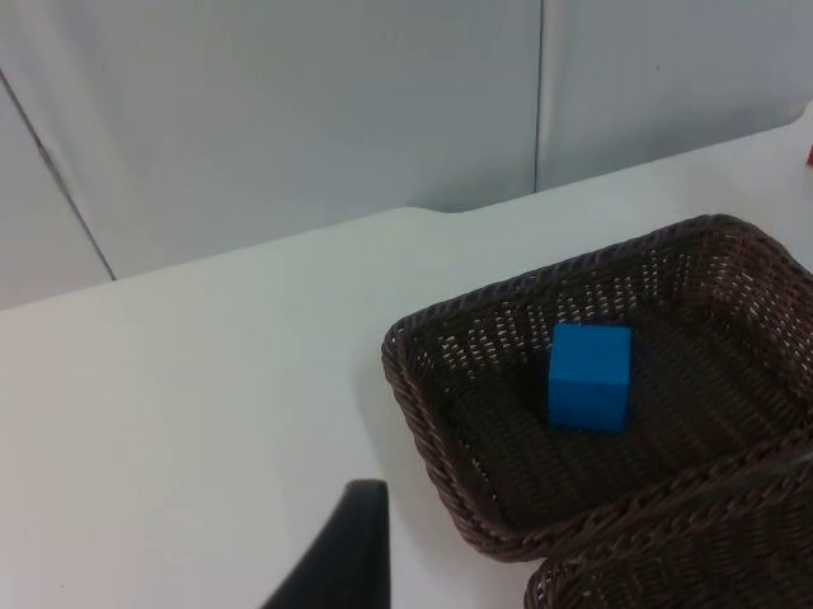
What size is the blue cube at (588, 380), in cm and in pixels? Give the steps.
Actual size ≈ 6.8 cm
Opposite edges: (586, 427), (592, 325)
Apparent size = √((592 − 586)² + (427 − 325)²) = 102 px
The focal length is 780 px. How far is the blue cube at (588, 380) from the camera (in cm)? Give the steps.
Distance = focal length × actual size ÷ apparent size = 780 × 6.8 ÷ 102 = 52.0 cm
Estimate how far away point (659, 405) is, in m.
0.534
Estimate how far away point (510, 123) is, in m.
0.689
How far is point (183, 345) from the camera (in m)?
0.633
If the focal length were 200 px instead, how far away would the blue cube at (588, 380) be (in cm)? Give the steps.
Distance = focal length × actual size ÷ apparent size = 200 × 6.8 ÷ 102 = 13.3 cm
